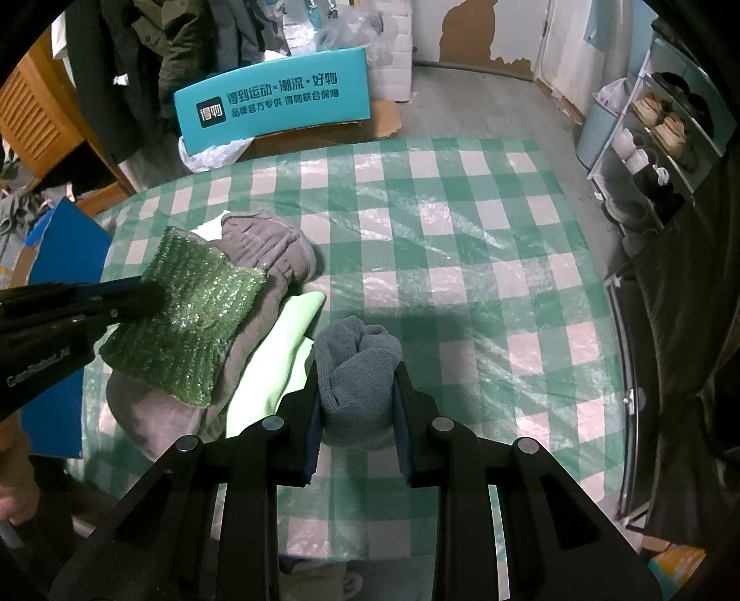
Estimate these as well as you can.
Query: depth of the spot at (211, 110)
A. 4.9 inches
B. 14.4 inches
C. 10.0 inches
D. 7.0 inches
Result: B
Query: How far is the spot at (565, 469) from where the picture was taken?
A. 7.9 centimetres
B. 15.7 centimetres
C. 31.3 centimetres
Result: B
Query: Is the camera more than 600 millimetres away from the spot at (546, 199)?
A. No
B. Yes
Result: A
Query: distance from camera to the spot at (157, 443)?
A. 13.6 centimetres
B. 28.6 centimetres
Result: A
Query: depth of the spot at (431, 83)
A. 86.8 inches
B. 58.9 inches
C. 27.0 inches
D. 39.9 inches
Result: D
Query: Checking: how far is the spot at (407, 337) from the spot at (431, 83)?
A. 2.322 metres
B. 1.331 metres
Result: B
